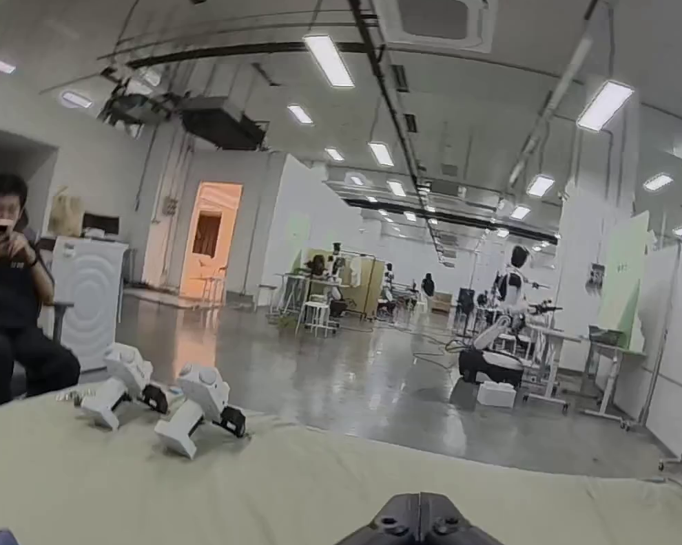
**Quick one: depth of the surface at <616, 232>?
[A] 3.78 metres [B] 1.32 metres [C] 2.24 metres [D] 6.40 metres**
[A] 3.78 metres

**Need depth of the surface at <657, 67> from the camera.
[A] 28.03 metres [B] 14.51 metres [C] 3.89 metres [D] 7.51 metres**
[C] 3.89 metres

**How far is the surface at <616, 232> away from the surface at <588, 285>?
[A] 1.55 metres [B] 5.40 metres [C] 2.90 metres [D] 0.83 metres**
[A] 1.55 metres

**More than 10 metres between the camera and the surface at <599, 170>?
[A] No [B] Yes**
[A] No

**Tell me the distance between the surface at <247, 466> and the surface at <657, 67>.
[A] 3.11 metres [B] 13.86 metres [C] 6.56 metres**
[C] 6.56 metres

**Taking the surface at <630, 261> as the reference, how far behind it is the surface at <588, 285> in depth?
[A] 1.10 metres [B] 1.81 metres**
[B] 1.81 metres

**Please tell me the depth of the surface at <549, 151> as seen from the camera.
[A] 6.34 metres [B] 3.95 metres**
[A] 6.34 metres

